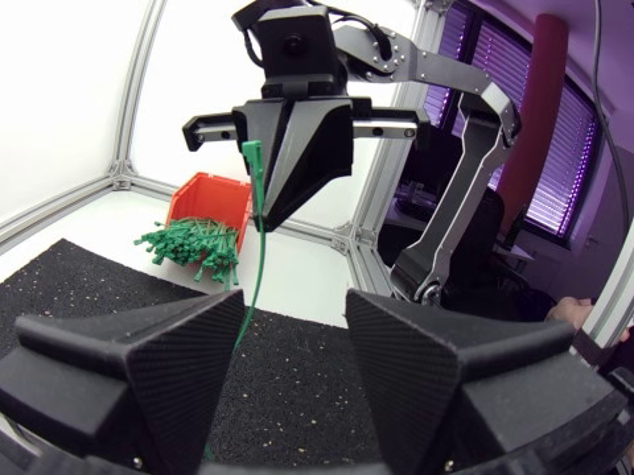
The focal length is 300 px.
The range from the camera to the point at 473,327 is 55 millimeters.
Weighing the point at 404,195 against the point at 118,115 for camera distance, the nearer is the point at 118,115.
The range from the camera to the point at 315,281 is 619 millimeters.
The actual distance between the point at 98,133 and the point at 315,281 is close to 656 millimeters.
The point at 523,234 sits 2506 millimeters from the camera.
